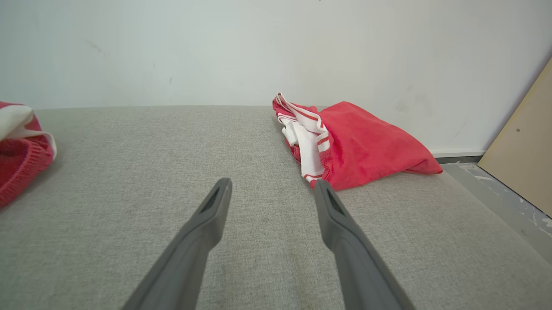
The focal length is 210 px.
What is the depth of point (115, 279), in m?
0.141
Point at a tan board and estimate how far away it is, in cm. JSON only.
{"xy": [505, 162], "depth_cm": 83.1}
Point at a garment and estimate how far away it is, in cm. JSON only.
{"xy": [349, 147], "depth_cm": 24.1}
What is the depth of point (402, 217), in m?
0.210
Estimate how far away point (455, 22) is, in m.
0.577
